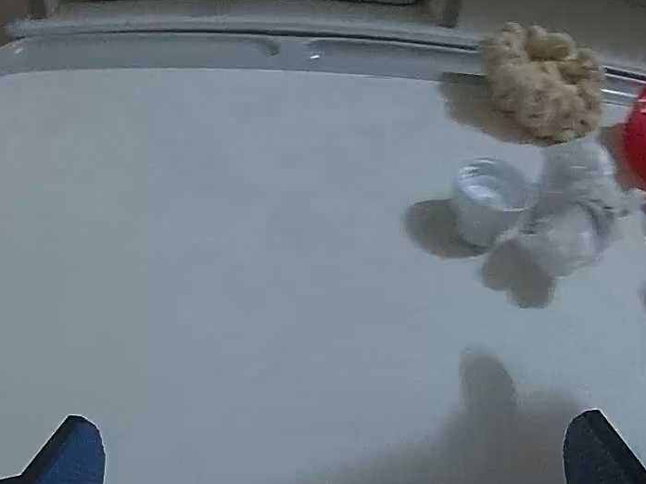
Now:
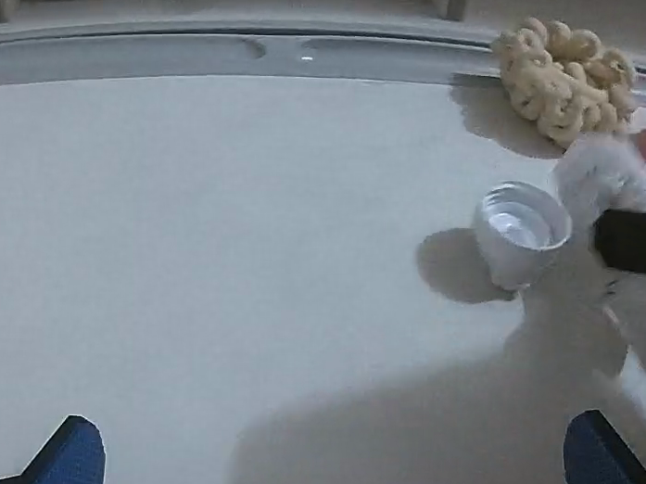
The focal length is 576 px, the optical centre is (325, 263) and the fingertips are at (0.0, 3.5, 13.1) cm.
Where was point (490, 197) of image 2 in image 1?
[468, 170]
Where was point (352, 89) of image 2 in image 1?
[354, 83]
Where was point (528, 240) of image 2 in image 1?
[500, 206]
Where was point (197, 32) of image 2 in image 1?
[218, 32]
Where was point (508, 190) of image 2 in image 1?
[484, 165]
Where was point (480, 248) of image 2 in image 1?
[457, 213]
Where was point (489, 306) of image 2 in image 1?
[463, 263]
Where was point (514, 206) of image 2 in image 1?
[490, 179]
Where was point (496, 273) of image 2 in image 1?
[470, 232]
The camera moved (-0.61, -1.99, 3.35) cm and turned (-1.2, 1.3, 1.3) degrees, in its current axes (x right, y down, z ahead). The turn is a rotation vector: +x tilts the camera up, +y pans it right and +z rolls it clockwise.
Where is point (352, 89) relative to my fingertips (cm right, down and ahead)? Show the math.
Same point in image 1: (354, 83)
Lens distortion: too large to triangulate
Estimated depth ≈ 23.6 cm
Right of the camera ≈ 1.2 cm
Down from the camera ≈ -7.4 cm
From the fingertips = (right, down, depth) − fingertips = (1.2, -7.4, 23.6) − (0.0, 3.5, 13.1) = (1.2, -10.9, 10.5) cm
Between the fingers? no
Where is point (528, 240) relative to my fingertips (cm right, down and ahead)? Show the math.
Same point in image 1: (500, 206)
Lens distortion: small
Corrected for the turn = (500, 206) rotated by (1.2, -1.3, -1.3) degrees = (485, 190)
Disparity in y = 190 − 240 = -50 px
Pixels from centre = 190 − 263 = -73 px
Depth = (focal length × move down − pixels from centre × move ahead) / disparity = (576 × (-1.99) − (-73) × 3.35) / (-50) = (-1146.24 − (-244.55)) / (-50) = -901.69 / (-50) = 18.0 cm
Right of the camera ≈ 6.7 cm
Down from the camera ≈ -0.8 cm
From the fingertips = (right, down, depth) − fingertips = (6.7, -0.8, 18.0) − (0.0, 3.5, 13.1) = (6.7, -4.3, 4.9) cm
Between the fingers? no
